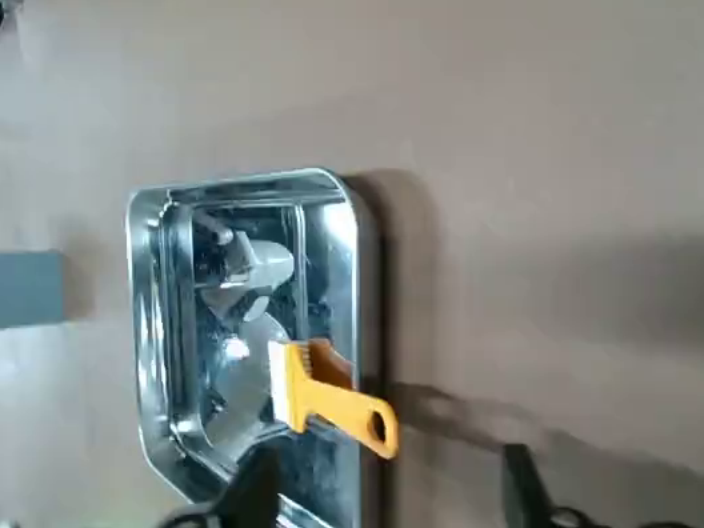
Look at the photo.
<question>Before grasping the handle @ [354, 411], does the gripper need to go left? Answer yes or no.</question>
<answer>yes</answer>
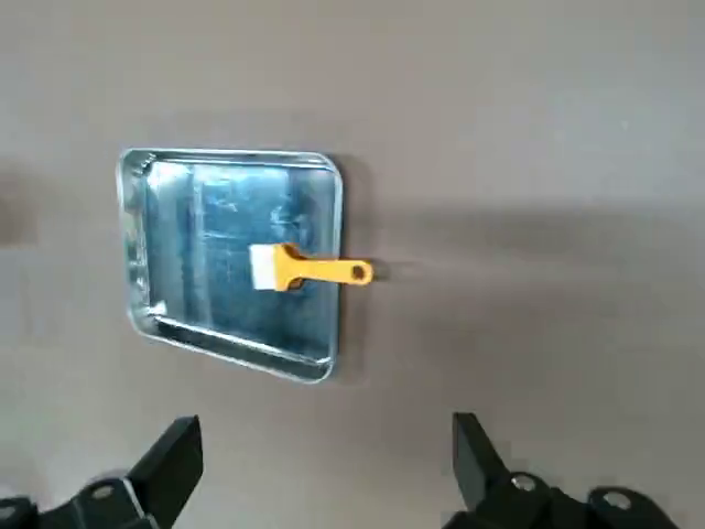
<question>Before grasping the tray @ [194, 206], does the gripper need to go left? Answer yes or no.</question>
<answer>yes</answer>
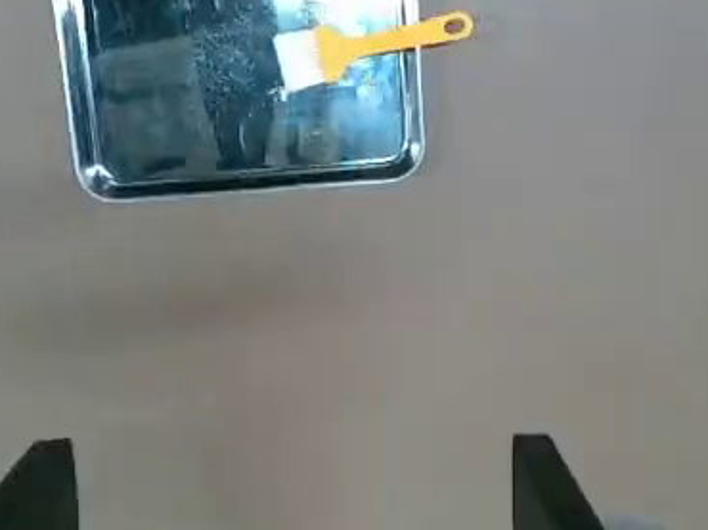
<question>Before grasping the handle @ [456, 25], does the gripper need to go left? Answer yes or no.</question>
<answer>no</answer>
